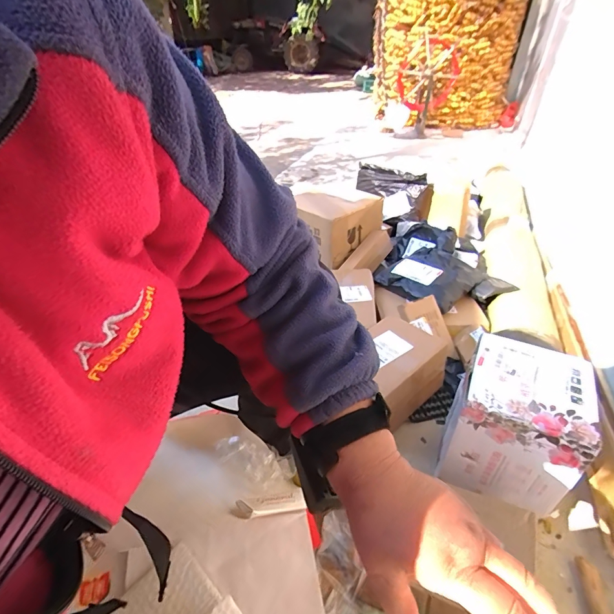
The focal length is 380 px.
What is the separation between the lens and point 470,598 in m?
0.241

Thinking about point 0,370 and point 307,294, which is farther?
point 307,294

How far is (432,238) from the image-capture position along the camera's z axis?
123.1 centimetres

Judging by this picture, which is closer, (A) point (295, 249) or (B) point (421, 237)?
(A) point (295, 249)

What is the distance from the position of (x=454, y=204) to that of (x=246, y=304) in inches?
53.25

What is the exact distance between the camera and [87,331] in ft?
0.550

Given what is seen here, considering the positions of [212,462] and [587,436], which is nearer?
[587,436]

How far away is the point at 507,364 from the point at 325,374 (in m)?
0.432

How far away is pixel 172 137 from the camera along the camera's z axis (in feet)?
0.637

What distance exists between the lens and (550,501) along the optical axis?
0.575 m

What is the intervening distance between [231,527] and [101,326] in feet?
1.457

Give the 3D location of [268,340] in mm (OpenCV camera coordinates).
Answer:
(-32, 28, 313)

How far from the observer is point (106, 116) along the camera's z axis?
147 mm

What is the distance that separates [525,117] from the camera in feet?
7.533

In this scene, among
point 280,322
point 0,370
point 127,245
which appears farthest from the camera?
point 280,322

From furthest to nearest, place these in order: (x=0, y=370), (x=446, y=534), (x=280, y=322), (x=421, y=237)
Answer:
(x=421, y=237) → (x=280, y=322) → (x=446, y=534) → (x=0, y=370)

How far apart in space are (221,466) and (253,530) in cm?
11.9

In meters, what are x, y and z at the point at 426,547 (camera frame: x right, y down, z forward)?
(0.080, 0.161, 0.253)

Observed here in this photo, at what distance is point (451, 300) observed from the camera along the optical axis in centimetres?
101.0

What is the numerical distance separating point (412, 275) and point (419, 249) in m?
0.195

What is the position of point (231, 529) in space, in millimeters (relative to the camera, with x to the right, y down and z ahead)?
(-102, 298, 508)

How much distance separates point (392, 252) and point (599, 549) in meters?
0.970

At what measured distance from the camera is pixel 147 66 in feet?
0.562
